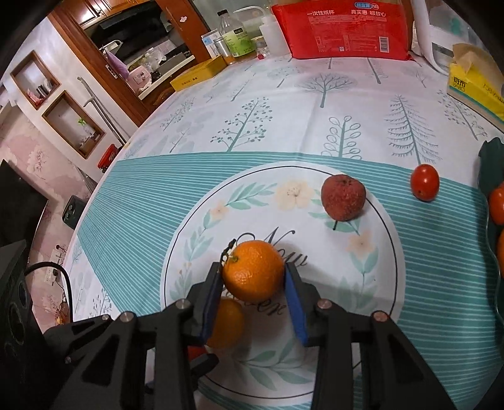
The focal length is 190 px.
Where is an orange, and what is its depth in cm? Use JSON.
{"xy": [252, 272], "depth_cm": 10.1}
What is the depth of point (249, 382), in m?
0.10
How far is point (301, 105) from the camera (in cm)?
21.5
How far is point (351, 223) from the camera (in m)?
0.12
